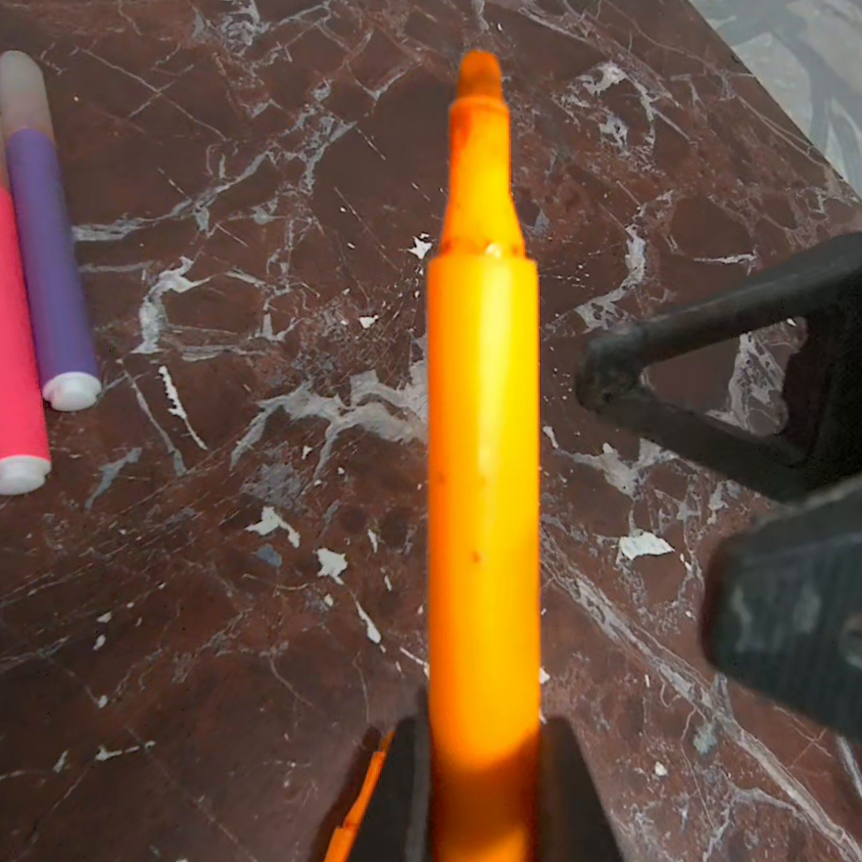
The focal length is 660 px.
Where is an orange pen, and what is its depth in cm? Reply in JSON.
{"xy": [482, 275], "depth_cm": 8.3}
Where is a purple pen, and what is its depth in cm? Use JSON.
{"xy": [57, 304], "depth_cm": 20.7}
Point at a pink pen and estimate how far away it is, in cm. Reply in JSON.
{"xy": [12, 418], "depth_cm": 18.7}
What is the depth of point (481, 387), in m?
0.08
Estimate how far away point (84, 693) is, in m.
0.18
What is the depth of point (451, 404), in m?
0.08
